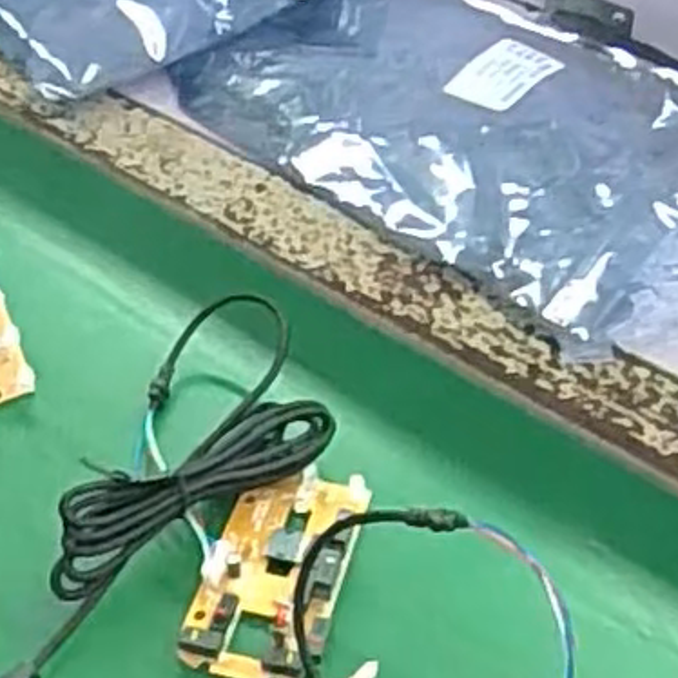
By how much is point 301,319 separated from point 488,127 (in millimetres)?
139

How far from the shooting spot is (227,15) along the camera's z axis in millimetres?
635

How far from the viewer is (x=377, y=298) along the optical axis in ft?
1.617

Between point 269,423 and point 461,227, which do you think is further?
point 461,227

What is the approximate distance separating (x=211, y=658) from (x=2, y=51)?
15.08 inches

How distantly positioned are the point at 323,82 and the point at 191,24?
0.289 ft

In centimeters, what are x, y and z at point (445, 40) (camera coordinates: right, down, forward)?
(5.6, -15.9, 59.2)

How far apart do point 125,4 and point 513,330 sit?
28.7cm

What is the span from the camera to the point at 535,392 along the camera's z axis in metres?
0.459

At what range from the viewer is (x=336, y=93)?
1.927 feet

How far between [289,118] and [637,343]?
0.218 m

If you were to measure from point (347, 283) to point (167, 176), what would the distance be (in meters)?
0.115

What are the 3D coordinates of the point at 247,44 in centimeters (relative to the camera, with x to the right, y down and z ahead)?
(-5.2, -16.8, 63.8)

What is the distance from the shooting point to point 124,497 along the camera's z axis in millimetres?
377

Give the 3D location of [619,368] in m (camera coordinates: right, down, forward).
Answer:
(0.115, 0.012, 0.463)

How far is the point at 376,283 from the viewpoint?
19.61 inches

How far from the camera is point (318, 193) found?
0.543 m

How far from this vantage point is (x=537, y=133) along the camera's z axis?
1.744ft

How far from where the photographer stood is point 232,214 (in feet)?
1.752
